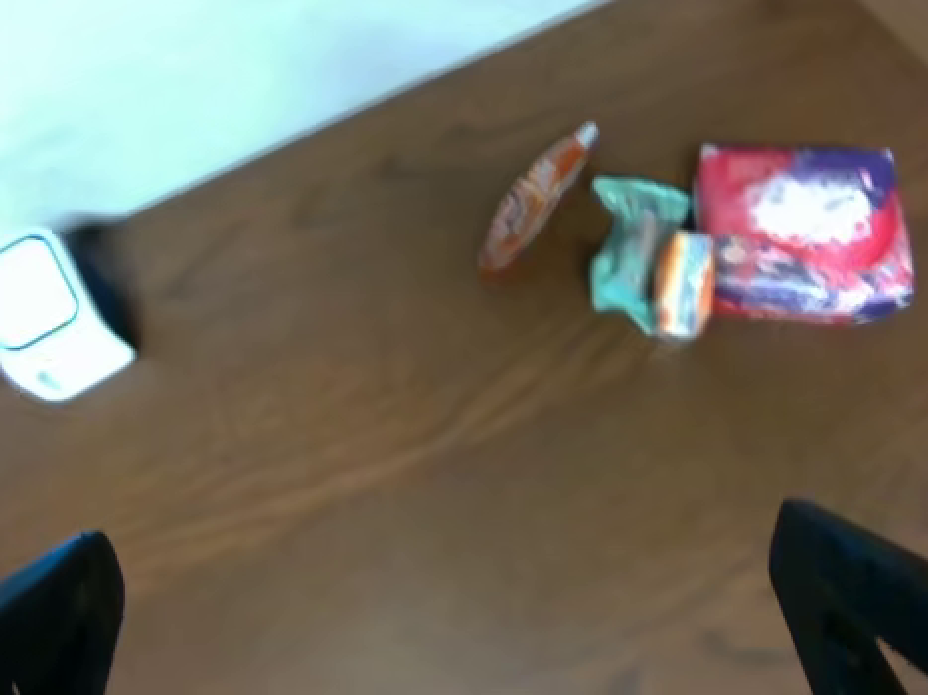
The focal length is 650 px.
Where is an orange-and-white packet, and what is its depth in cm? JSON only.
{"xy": [527, 207], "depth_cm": 52.4}
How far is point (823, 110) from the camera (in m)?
0.551
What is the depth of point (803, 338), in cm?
48.0
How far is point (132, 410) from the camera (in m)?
0.555
